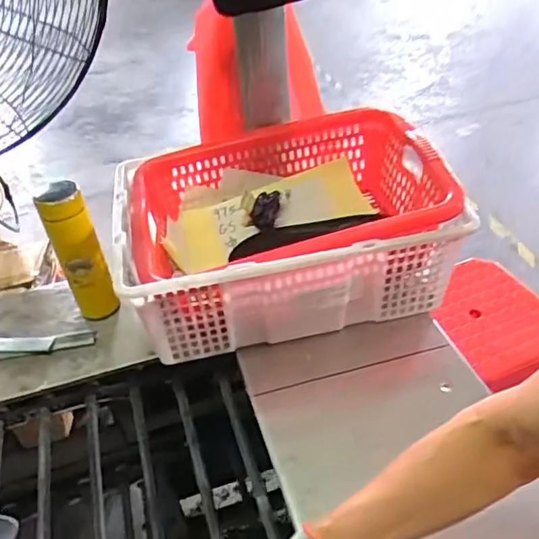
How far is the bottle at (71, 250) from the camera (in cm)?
78.8
